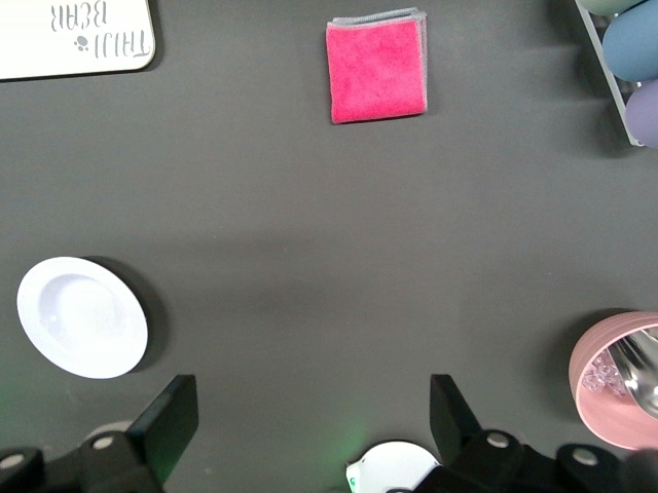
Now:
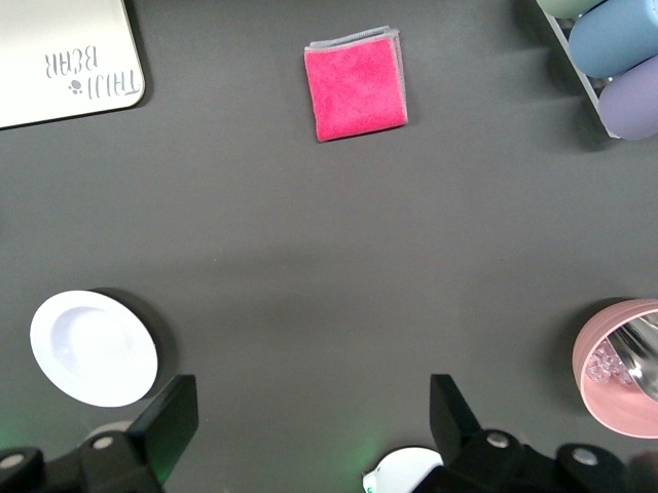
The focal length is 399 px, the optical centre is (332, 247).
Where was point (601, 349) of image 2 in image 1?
[599, 359]
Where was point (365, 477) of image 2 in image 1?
[349, 467]
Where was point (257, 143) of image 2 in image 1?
[268, 119]
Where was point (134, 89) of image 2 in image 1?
[143, 52]
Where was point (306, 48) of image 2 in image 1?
[329, 24]
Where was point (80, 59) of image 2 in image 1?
[89, 13]
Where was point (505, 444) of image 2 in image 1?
on the gripper
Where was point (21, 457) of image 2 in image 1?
on the gripper
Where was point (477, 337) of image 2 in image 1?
[475, 337]
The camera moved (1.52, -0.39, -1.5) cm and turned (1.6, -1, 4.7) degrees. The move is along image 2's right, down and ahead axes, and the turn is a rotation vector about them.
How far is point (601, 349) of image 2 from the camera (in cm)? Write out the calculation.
Same point in image 1: (599, 359)
Lens distortion: small
Without the rotation = (599, 359) rotated by (-1.6, 1, -4.7) degrees = (620, 349)
Parallax in x = 620 - 601 = 19 px
Pixels from centre = 620 - 332 = 288 px
Depth = (focal length * move right - pixels from centre * move ahead) / parallax = (399 * 1.52 - 288 * (-1.5)) / 19 = (606.48 - (-432)) / 19 = 1038.48 / 19 = 54.7 cm
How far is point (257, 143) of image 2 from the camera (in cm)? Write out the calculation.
Same point in image 1: (268, 119)
Lens distortion: small
Without the rotation = (268, 119) rotated by (-1.6, 1, -4.7) degrees = (266, 137)
Parallax in x = 266 - 257 = 9 px, too small to triangulate
Estimated depth ≈ 55.6 cm
